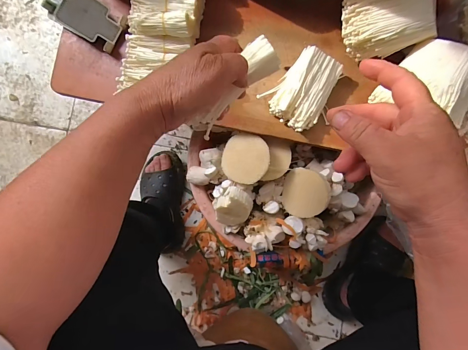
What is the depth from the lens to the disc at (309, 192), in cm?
48.6
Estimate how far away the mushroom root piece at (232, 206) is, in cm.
50.7
